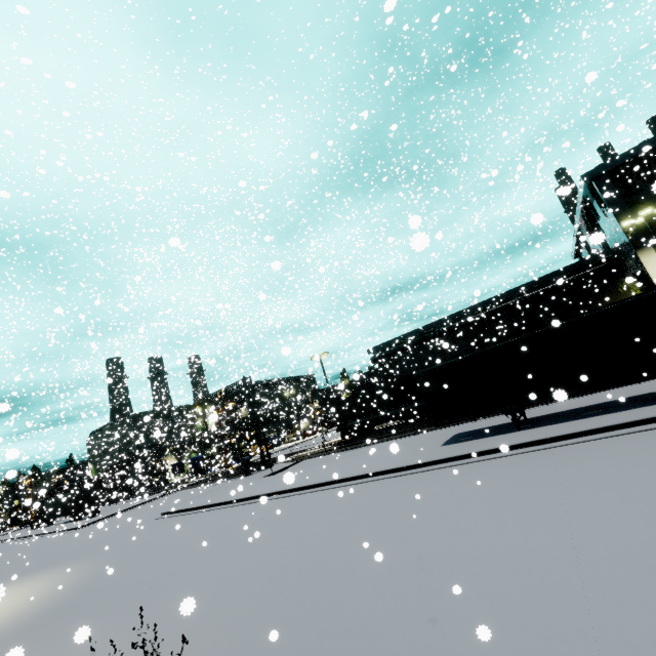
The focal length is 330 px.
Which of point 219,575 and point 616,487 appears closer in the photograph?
point 616,487

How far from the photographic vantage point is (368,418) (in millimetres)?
31125

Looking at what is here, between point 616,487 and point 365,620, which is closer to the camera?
point 365,620

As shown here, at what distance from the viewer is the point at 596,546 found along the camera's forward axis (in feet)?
17.2

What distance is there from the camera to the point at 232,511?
56.1 feet

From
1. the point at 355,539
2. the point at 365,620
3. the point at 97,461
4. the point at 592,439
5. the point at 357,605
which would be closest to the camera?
the point at 365,620

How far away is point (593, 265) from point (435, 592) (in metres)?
42.3

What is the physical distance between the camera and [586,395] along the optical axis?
698 inches

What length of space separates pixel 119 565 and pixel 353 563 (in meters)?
11.9

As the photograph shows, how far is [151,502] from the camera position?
119 feet

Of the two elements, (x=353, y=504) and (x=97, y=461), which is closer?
(x=353, y=504)

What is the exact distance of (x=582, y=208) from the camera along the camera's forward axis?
1316 inches

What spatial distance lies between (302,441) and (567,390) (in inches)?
2042

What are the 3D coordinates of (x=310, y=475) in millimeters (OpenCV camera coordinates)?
(-1058, 8674, 19344)

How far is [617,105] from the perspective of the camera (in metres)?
9.17

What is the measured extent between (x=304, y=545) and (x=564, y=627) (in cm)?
679

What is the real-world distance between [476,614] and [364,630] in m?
1.67

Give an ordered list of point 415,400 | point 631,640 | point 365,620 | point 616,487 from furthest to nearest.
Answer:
point 415,400
point 616,487
point 365,620
point 631,640

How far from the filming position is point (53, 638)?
830cm

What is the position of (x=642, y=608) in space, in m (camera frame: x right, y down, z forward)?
(3.70, 3.30, 3.86)

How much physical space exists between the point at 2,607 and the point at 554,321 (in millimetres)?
20989

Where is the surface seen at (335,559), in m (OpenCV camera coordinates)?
(0.18, 5.46, 7.75)

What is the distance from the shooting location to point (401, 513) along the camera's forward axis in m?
9.40
